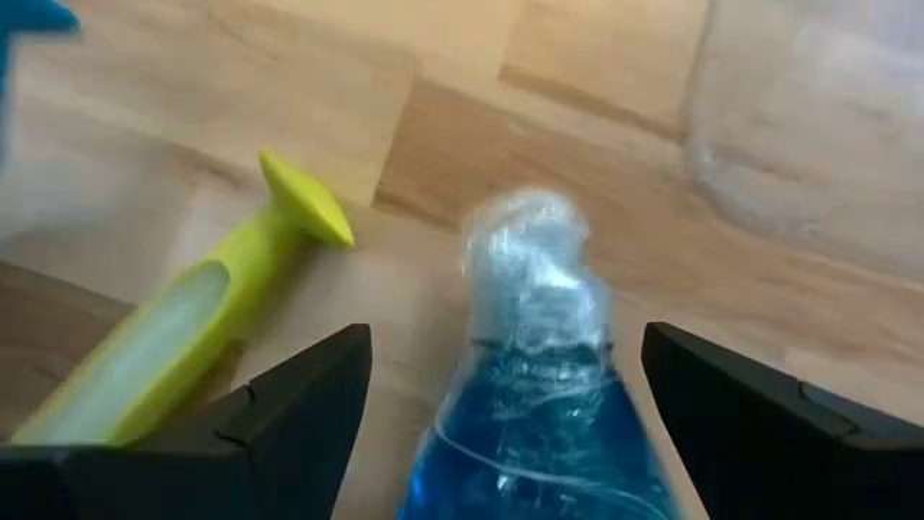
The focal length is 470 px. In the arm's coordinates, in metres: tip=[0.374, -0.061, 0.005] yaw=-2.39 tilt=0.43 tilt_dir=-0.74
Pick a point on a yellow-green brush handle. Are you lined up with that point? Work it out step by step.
Yellow-green brush handle: at (188, 347)
Going straight down, the gripper lands at: (515, 336)
Error right in the image ≈ -0.077 m
Error up in the image ≈ -0.002 m
Image right, in the arm's axes = (cos(yaw), sin(yaw)) = (cos(-2.39), sin(-2.39)) = (-0.731, -0.683)
Image up, in the arm's axes = (-sin(yaw), cos(yaw)) = (0.683, -0.731)
Move = error right · image right + error up · image up = -0.077 · (-0.731, -0.683) + (-0.002) · (0.683, -0.731) = (0.055, 0.054) m
Target = tip + move = (0.374, -0.061) + (0.055, 0.054) = (0.429, -0.007) m
Length of the move = √(0.055² + 0.054²) = 0.077 m
Lined up (within 0.02 m)? 0.077 ≥ 0.02, so no
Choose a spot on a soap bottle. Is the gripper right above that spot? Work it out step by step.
Soap bottle: at (534, 390)
Going straight down, the gripper lands at: (515, 336)
Error right in the image ≈ 0.004 m
Error up in the image ≈ -0.013 m
Image right, in the arm's axes = (cos(yaw), sin(yaw)) = (cos(-2.39), sin(-2.39)) = (-0.731, -0.683)
Image up, in the arm's axes = (-sin(yaw), cos(yaw)) = (0.683, -0.731)
Move = error right · image right + error up · image up = 0.004 · (-0.731, -0.683) + (-0.013) · (0.683, -0.731) = (-0.012, 0.007) m
Target = tip + move = (0.374, -0.061) + (-0.012, 0.007) = (0.362, -0.054) m
Length of the move = √((-0.012)² + 0.007²) = 0.014 m
Lined up (within 0.02 m)? 0.014 < 0.02, so yes
